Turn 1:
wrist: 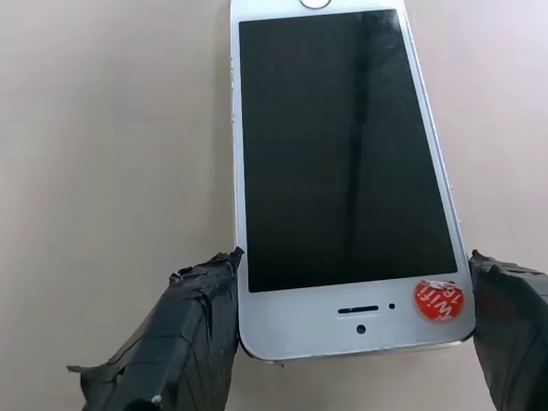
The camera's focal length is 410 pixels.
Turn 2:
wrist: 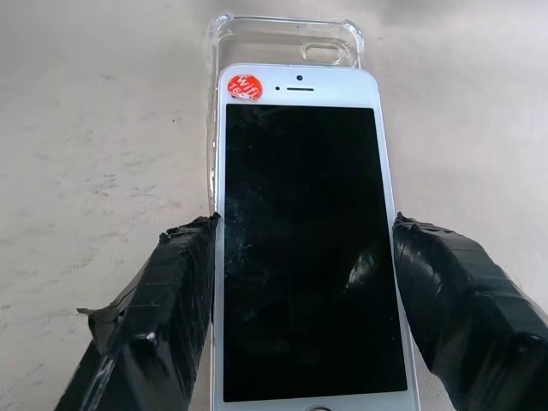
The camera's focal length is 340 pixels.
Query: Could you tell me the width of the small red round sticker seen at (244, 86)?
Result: approx. 1.2 cm
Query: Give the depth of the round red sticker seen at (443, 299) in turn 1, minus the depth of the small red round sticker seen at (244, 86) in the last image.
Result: -2.2 cm
